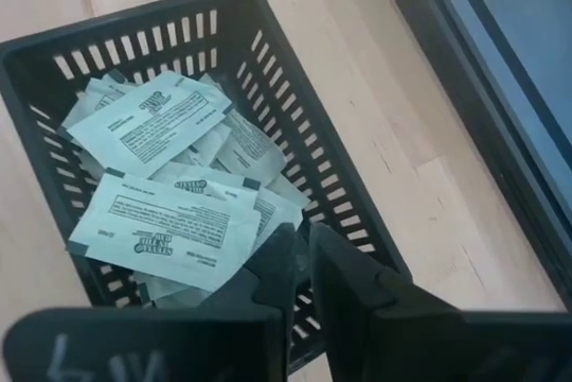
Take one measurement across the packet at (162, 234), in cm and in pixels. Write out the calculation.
True size ≈ 3.4 cm
Opposite edges: (152, 273), (176, 189)
Size in pixels = √((176 - 152)² + (273 - 189)²) = 87 px
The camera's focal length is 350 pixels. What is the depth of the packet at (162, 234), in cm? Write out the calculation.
Depth = focal length × true size / size in pixels = 350 × 3.4 / 87 = 13.7 cm
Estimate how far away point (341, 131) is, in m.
0.210
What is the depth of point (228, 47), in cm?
17.9
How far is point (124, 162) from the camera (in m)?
0.136
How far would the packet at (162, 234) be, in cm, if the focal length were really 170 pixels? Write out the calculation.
Depth = focal length × true size / size in pixels = 170 × 3.4 / 87 = 6.6 cm
